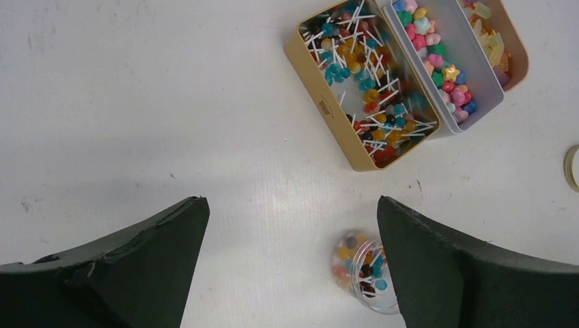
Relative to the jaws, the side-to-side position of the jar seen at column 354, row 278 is 66 mm right.
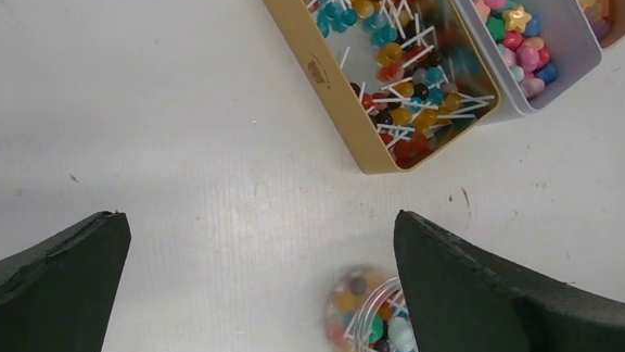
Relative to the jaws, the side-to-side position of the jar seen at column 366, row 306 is 70 mm right.
